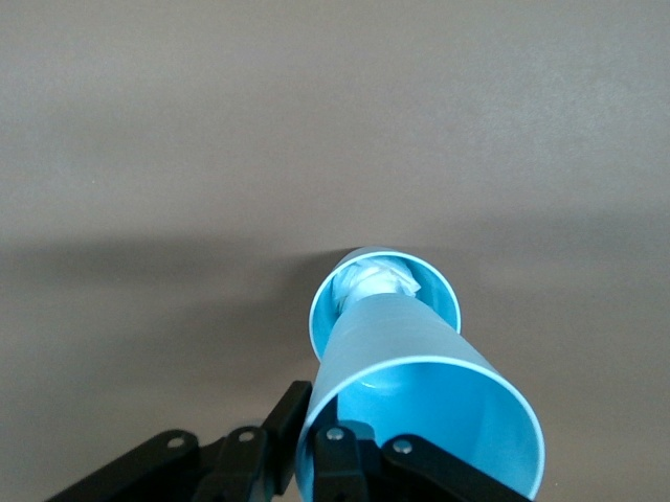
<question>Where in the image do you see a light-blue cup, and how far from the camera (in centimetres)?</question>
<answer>(419,419), 19 centimetres</answer>
